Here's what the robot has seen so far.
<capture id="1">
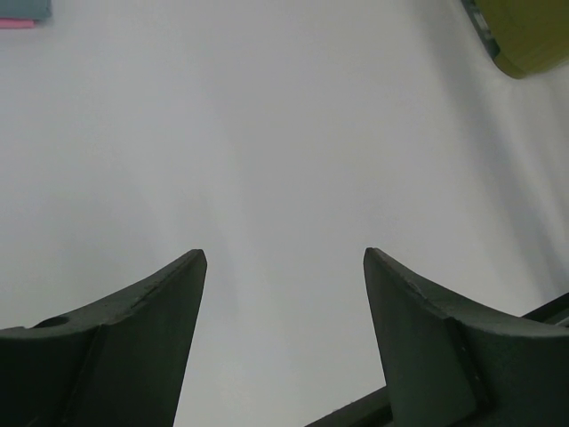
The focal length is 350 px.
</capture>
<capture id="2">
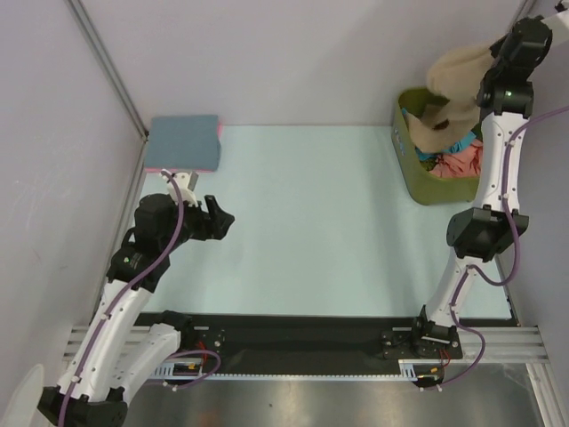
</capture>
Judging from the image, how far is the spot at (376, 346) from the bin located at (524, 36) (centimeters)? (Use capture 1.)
Roughly 52.6 centimetres in a straight line.
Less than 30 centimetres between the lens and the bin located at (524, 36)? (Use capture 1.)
No
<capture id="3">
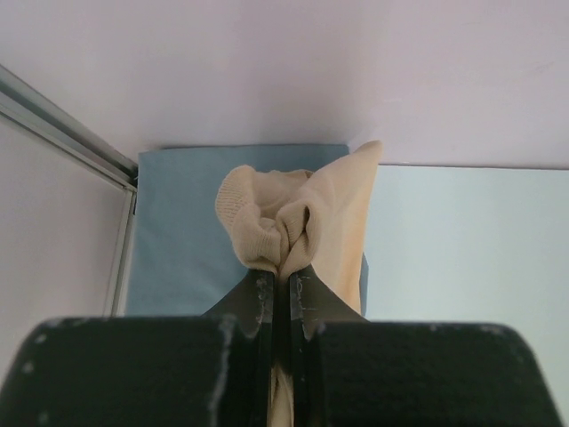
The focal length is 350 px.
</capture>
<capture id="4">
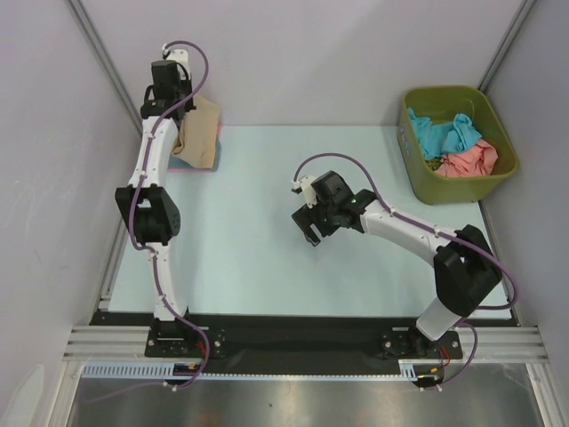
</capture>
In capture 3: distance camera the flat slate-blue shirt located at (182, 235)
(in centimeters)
It's 38.0 centimetres away.
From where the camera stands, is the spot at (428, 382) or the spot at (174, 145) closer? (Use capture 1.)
The spot at (428, 382) is closest.
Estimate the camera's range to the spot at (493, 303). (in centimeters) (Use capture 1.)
I'd say 47.6 centimetres.
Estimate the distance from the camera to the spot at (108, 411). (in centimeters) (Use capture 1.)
I'd estimate 7.4 centimetres.
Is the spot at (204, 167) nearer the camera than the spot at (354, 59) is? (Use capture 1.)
Yes
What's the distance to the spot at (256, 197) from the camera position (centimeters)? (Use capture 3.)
That's 13.4 centimetres.
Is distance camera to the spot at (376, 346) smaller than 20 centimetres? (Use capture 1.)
No
